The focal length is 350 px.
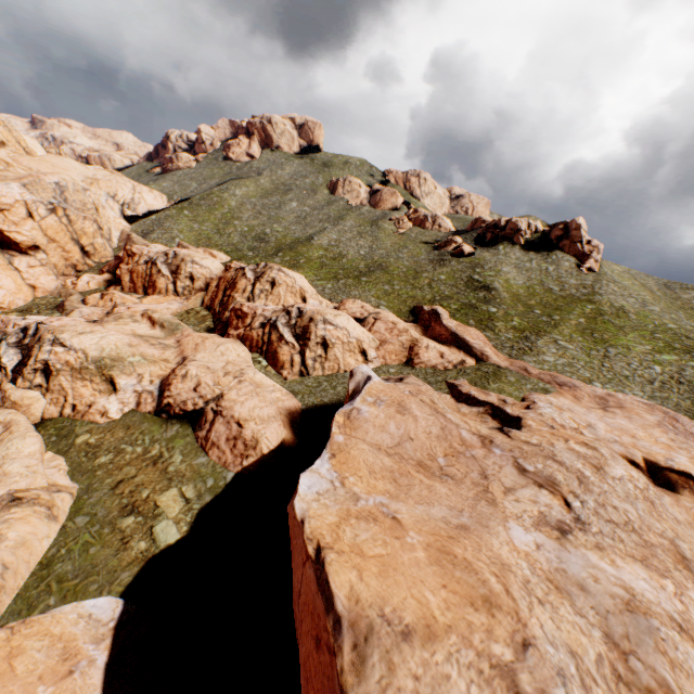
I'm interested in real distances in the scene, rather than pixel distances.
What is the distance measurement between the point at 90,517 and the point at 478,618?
2468 cm

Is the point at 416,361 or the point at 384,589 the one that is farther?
the point at 416,361

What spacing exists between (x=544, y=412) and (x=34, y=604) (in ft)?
113

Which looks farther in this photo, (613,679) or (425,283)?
(425,283)

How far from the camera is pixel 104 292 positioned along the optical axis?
5500cm

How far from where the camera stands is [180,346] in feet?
134

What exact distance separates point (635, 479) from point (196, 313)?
51.7 metres

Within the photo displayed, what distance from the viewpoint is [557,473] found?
19.3 meters

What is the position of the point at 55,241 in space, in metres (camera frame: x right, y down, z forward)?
(-49.11, -17.83, 58.53)

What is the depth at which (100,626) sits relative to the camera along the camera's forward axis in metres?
16.9

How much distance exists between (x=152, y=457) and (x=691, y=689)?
31687 millimetres

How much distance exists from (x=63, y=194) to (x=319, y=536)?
75268 mm

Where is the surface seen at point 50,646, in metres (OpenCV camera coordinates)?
(-12.77, 12.91, 14.94)

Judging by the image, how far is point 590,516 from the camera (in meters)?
17.2

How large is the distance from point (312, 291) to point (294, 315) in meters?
12.4

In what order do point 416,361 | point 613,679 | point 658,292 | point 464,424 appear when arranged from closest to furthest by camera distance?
point 613,679 → point 464,424 → point 416,361 → point 658,292

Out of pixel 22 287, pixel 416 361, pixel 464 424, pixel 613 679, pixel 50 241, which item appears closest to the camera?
pixel 613 679

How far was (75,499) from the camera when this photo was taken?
24359 millimetres

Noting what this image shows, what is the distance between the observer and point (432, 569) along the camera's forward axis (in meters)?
12.7

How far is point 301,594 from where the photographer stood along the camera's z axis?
12211 millimetres

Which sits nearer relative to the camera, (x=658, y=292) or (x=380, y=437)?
(x=380, y=437)

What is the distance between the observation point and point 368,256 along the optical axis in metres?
75.6

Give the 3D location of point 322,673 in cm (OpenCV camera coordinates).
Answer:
(-68, 911, 967)
